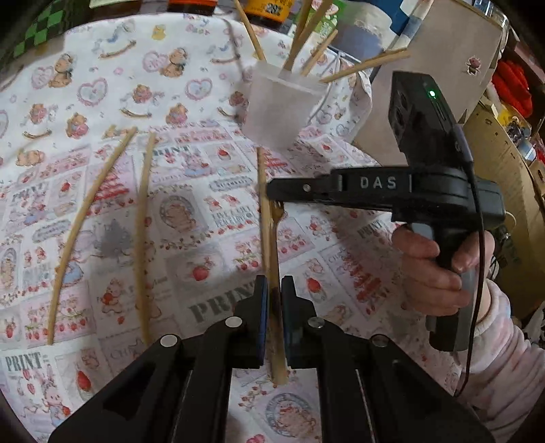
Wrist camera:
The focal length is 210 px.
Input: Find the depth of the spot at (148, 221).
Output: That's 0.138 metres.
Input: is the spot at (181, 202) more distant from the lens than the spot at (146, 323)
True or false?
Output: True.
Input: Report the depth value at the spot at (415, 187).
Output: It's 0.085 metres away.
